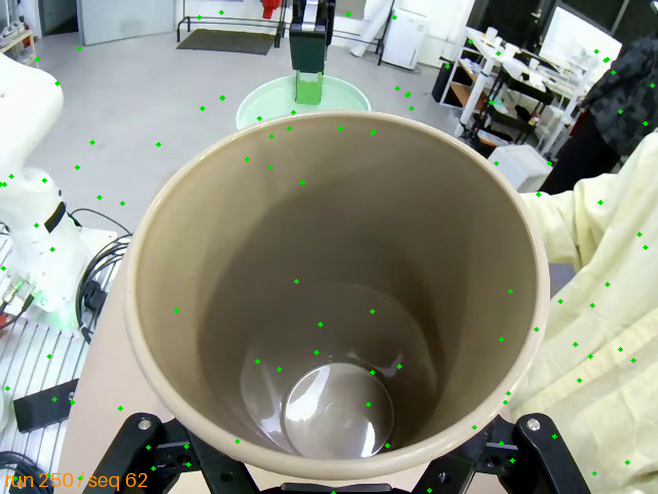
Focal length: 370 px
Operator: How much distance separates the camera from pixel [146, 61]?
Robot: 2.69 m
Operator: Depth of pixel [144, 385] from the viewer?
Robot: 0.40 m
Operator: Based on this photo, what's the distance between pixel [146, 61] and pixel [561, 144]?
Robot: 3.61 m
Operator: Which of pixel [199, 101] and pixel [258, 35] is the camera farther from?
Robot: Pixel [258, 35]
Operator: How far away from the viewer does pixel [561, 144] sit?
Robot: 2.56 m
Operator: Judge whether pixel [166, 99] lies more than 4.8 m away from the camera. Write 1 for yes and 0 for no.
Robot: 0
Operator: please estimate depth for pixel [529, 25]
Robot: 2.90 m
